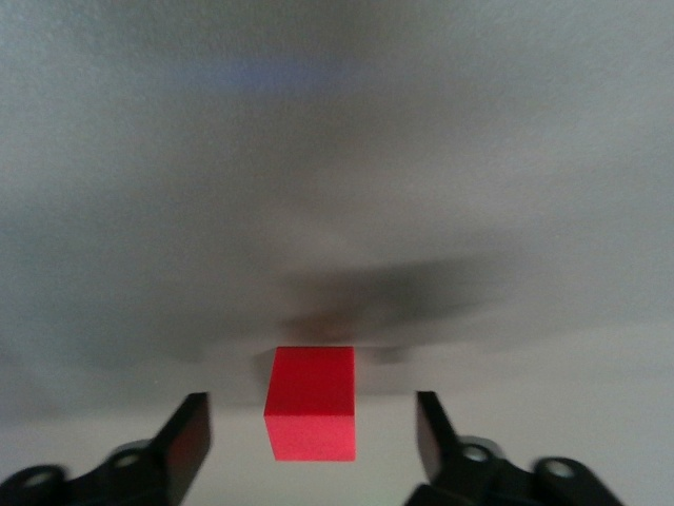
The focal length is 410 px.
How far are the gripper fingertips from the red cube at x=310, y=410?
0.4 cm.

